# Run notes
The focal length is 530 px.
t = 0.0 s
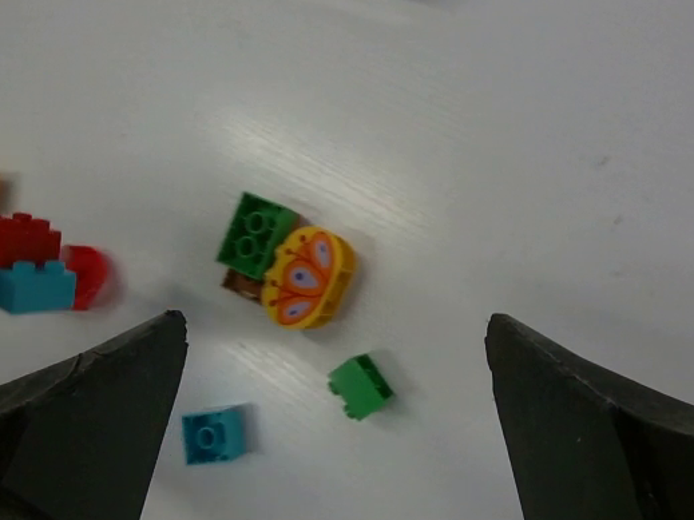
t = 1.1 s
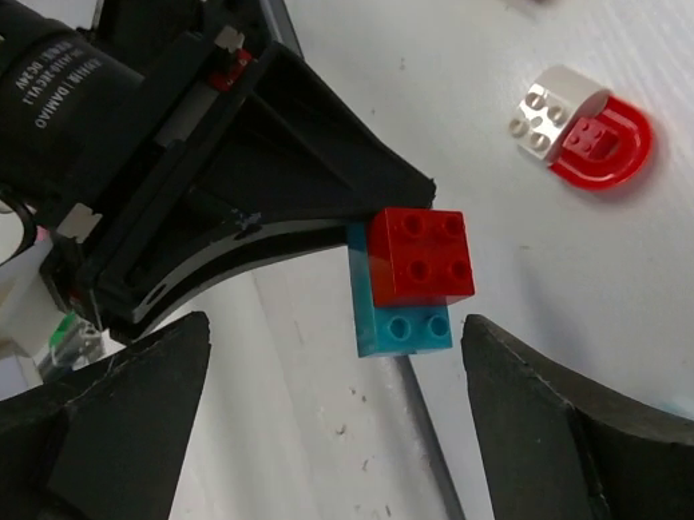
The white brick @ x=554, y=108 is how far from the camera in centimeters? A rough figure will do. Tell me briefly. The depth is 28 centimeters.
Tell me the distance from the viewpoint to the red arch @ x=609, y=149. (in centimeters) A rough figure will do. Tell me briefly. The depth is 27 centimeters.
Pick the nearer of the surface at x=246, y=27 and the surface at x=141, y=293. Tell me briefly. The nearer one is the surface at x=141, y=293.
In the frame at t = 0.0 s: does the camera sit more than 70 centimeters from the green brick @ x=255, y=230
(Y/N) N
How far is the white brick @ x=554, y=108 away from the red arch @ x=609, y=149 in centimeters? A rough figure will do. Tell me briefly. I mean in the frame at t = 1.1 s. It's about 4 centimeters.
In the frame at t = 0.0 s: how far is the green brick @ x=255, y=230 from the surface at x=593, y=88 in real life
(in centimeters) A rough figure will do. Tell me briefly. roughly 22 centimeters
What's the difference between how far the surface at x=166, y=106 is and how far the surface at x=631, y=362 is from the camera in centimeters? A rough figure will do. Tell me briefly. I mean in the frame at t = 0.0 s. It's 10 centimeters deeper.
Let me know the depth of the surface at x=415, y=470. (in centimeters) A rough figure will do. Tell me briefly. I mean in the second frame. The camera is 36 centimeters from the surface at x=415, y=470.
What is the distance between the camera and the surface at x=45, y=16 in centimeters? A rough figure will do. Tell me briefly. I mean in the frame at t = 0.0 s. Depth: 43 centimeters.
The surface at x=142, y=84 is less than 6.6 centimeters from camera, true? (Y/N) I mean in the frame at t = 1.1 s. N
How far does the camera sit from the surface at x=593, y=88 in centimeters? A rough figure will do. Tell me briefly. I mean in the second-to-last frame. Somewhere near 31 centimeters.
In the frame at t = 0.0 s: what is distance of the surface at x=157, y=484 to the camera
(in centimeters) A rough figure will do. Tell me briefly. Depth: 36 centimeters.
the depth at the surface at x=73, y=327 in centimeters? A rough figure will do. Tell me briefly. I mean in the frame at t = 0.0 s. That's 39 centimeters.
